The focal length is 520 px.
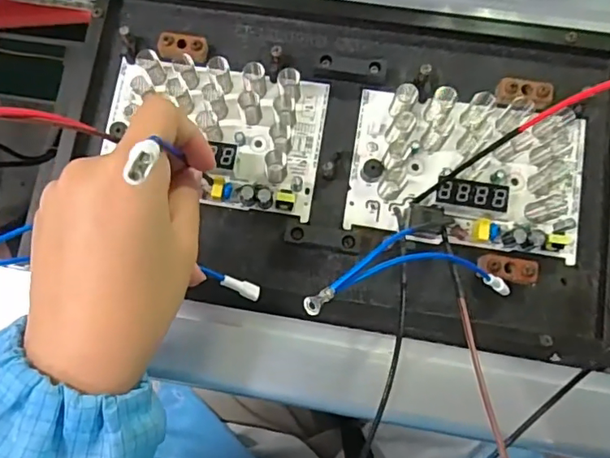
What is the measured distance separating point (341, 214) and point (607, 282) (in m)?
0.157

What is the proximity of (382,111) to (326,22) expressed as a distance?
0.240 feet

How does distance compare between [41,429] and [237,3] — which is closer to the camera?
[41,429]

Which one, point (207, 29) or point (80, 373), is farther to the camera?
point (207, 29)

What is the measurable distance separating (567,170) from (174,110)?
245 mm

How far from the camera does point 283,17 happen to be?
13.84 inches

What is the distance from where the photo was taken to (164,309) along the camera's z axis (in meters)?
0.215

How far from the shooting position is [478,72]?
0.353 meters

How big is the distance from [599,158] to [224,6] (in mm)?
258

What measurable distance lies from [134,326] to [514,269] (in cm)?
22.0

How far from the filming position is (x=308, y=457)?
45.7 centimetres

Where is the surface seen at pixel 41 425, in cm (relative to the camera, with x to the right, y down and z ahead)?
(-9.8, 7.3, 18.6)

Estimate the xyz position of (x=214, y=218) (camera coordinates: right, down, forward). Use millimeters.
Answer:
(-58, -7, 324)

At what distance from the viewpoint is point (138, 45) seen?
0.343 meters

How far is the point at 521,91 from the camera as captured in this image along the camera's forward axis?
1.107 ft

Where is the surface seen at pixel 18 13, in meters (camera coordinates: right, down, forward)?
(-0.308, -0.231, 0.538)

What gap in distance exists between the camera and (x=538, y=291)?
32.3cm

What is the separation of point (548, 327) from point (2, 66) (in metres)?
0.585

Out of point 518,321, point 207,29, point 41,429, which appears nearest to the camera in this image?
point 41,429

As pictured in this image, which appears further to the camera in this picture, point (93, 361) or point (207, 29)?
point (207, 29)

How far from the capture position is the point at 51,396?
0.618 feet

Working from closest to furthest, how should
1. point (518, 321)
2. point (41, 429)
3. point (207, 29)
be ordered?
point (41, 429) < point (518, 321) < point (207, 29)

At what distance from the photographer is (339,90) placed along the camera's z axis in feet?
1.126
